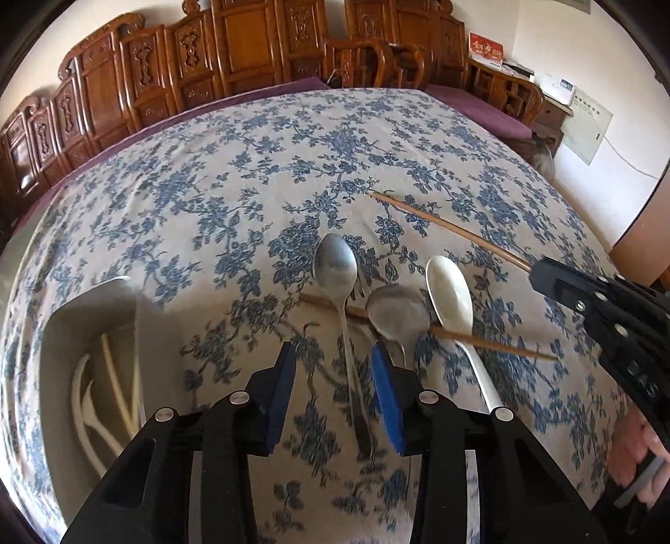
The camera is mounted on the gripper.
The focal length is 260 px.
Looking at this photo, what's the depth of the metal spoon @ (337, 263) (mm)? No need to be exact.
Estimated at 172 millimetres.
distance the metal spoon @ (337, 263) and the white spoon @ (448, 288)
(Unit: mm) No need to be exact.
I get 81 millimetres.
Give me the range from the camera to the white spoon @ (448, 288). (Unit: mm) No need to be exact.
About 171 millimetres.
Please determine whether the spot at (439, 202) is closer to the camera than the spot at (494, 139).
yep
